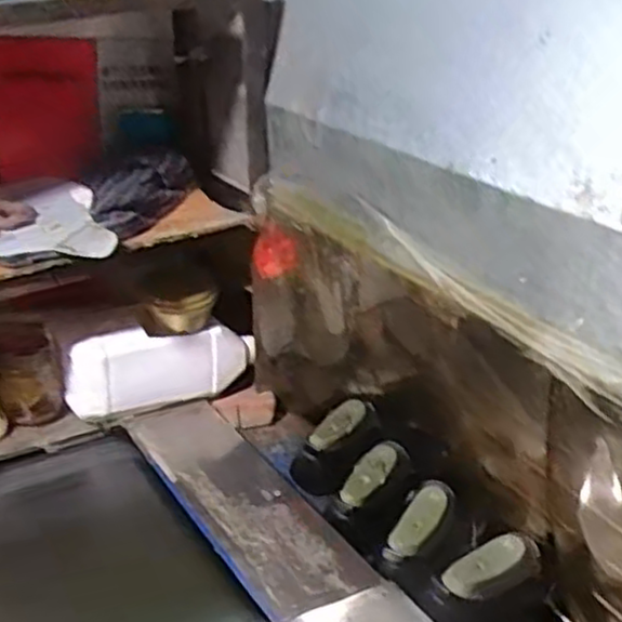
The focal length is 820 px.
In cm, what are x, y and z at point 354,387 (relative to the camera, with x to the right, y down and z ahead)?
(6.4, 11.5, 120.8)

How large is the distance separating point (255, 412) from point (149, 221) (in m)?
0.34

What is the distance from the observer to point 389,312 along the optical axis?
109.4cm

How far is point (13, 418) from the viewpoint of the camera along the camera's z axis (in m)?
1.15

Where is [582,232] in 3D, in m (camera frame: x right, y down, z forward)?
(0.226, -0.064, 0.691)

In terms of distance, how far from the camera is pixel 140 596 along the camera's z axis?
98.4 cm

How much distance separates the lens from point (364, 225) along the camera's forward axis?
38.58 inches

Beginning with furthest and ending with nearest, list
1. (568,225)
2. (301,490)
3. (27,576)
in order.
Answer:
(301,490) → (27,576) → (568,225)

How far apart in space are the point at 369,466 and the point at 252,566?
213 mm

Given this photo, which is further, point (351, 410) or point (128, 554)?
point (351, 410)

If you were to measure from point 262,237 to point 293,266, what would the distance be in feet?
0.20

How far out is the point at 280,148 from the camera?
3.563 ft

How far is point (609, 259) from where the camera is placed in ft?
2.22

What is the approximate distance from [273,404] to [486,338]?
0.35 metres

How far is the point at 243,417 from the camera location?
124.7 centimetres

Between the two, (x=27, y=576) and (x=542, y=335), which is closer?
(x=542, y=335)

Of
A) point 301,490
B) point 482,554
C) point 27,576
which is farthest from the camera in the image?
point 301,490

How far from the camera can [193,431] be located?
3.952ft

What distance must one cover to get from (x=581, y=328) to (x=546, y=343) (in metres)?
0.05

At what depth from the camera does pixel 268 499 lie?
3.300 ft

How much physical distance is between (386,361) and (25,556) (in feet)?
1.75

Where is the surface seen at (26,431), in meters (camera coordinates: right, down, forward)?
(-0.395, 0.167, 1.127)
